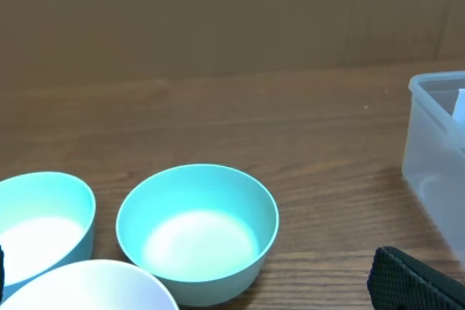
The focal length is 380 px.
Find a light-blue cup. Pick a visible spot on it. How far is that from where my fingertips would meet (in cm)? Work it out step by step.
Where the fingertips would meet: pixel (186, 259), depth: about 9.5 cm
Light-blue cup: pixel (197, 217), depth: about 33.2 cm
Ahead = object depth - fingertip depth = 33.2 - 9.5 = 23.7 cm
Right of the fingertips: about 0.7 cm
Down from the fingertips: about 4.6 cm
Straight-line distance = sqrt(ahead^2 + right^2 + down^2) = sqrt(23.7^2 + 0.7^2 + 4.6^2) = 24.2 cm
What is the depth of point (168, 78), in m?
0.61
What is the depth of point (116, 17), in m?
0.56
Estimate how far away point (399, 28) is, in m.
0.57
